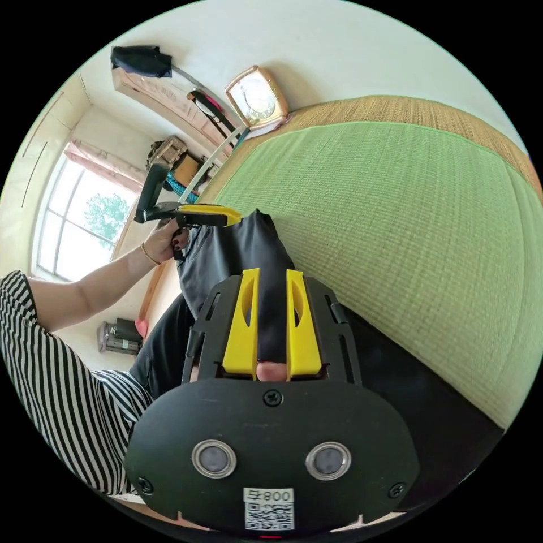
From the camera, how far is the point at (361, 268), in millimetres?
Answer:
210
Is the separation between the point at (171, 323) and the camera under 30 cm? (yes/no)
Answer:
No.
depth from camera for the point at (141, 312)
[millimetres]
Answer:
2658
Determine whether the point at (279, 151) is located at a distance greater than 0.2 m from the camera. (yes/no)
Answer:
Yes.
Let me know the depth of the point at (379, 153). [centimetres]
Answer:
23.9
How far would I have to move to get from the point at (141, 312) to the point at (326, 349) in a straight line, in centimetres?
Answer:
394.4
